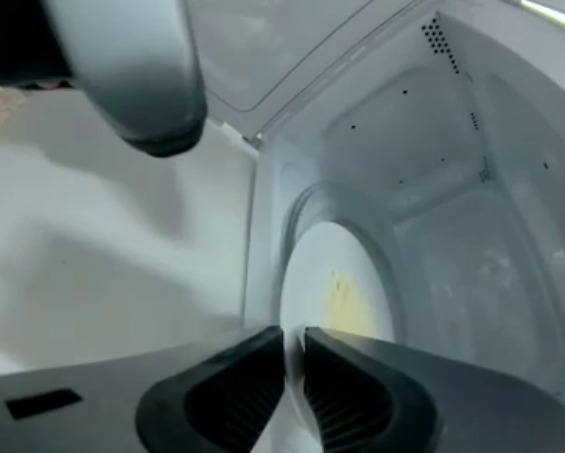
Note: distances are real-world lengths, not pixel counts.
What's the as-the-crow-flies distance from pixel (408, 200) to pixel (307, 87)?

About 23.6cm.

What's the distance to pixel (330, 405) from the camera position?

About 8.2cm.

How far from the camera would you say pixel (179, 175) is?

About 19.4cm.

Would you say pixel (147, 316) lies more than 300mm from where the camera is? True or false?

False.

